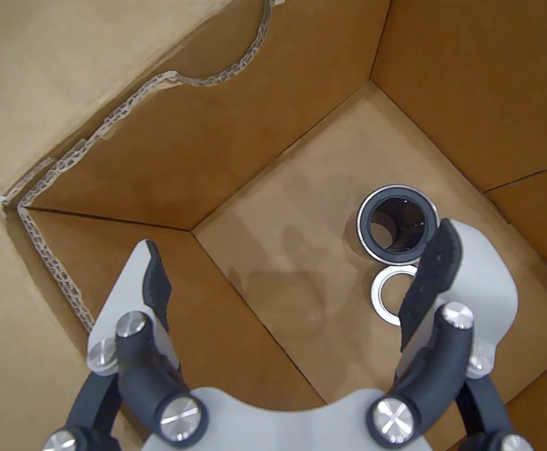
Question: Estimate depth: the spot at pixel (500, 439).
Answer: About 0.056 metres.

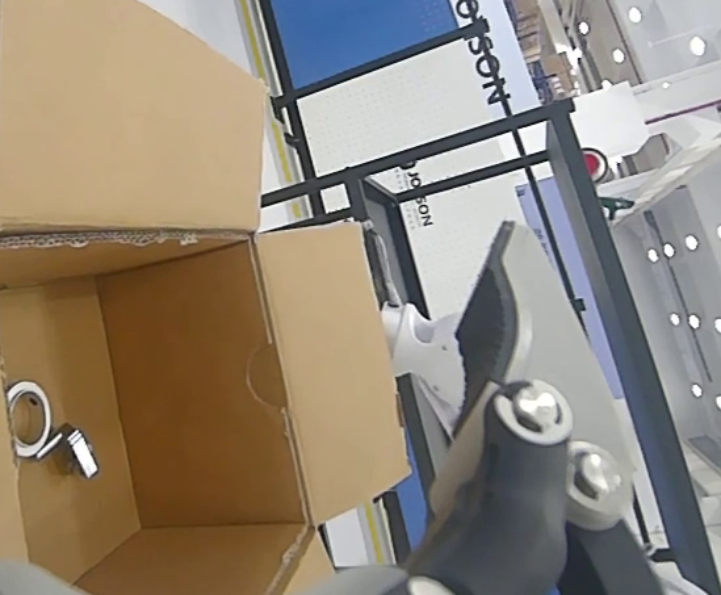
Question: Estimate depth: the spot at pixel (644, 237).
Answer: About 5.852 metres.

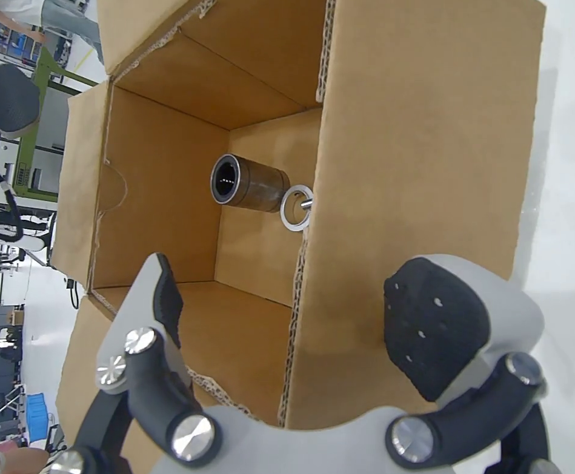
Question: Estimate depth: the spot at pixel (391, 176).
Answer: About 0.109 metres.

